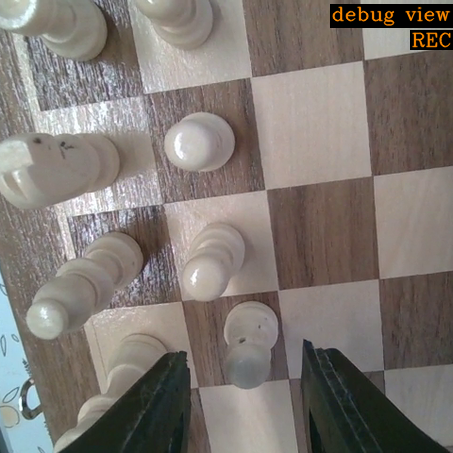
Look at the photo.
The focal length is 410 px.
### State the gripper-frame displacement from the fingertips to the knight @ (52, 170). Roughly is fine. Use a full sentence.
Head 43 mm to the left, 46 mm up and 10 mm forward.

